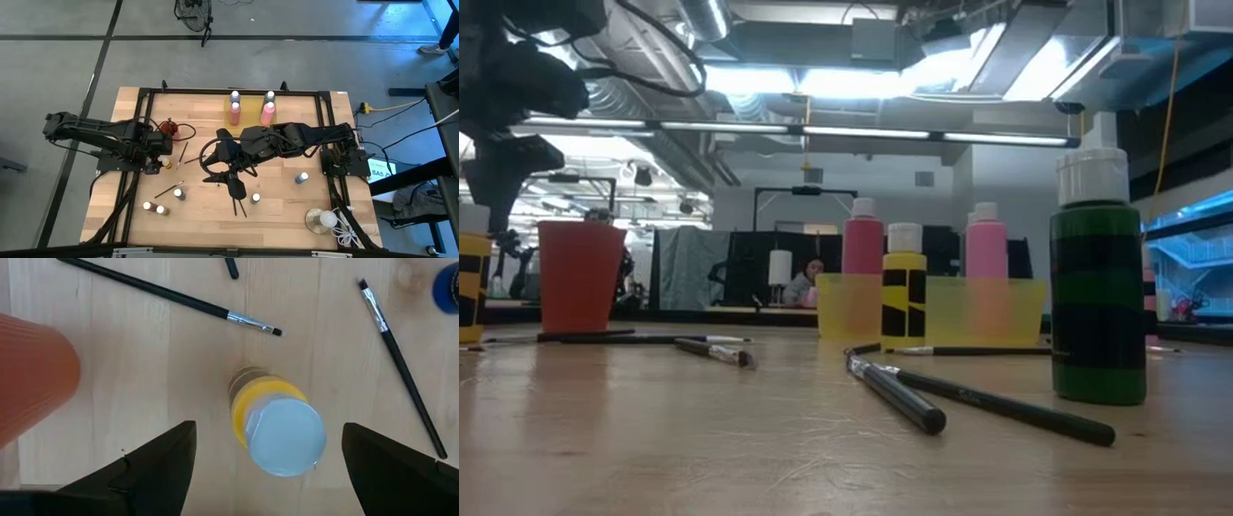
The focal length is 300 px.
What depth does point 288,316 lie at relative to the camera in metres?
0.189

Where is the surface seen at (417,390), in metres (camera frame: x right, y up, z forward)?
(0.130, -0.003, 0.197)

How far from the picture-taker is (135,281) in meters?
0.177

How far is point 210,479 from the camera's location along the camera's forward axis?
0.665 ft

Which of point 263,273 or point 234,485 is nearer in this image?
point 263,273

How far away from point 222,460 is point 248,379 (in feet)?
0.233

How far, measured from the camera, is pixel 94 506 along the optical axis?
48 millimetres

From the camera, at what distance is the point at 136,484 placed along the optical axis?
0.204 ft

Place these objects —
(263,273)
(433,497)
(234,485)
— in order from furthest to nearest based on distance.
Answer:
(234,485)
(263,273)
(433,497)

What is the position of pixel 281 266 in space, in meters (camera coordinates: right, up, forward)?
(0.033, 0.076, 0.184)

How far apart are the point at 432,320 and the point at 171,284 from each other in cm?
17.5

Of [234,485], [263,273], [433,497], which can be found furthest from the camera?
[234,485]

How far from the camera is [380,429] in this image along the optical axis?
203 mm

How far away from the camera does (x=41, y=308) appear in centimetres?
18.1

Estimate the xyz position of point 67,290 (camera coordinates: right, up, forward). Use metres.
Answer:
(-0.098, 0.058, 0.180)

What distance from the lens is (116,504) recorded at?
54 millimetres

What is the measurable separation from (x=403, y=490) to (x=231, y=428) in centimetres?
13.3

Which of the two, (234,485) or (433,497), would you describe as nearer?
(433,497)

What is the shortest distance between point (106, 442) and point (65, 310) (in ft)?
0.283

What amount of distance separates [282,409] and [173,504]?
4.4 cm

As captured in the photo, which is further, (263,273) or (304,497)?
(304,497)

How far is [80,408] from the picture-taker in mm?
191

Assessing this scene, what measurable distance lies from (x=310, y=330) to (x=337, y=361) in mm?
28
